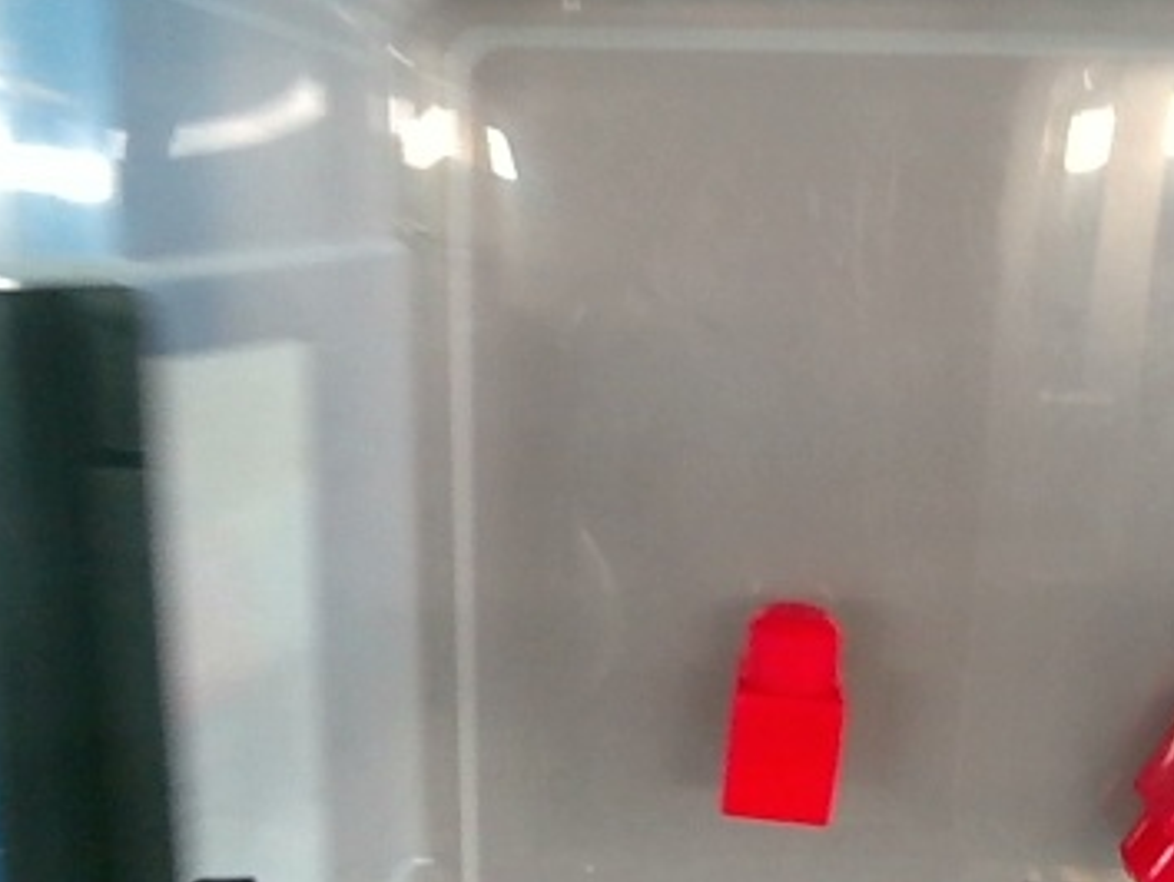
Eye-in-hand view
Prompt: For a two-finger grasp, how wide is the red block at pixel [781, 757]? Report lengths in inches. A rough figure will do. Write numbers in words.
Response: one inch

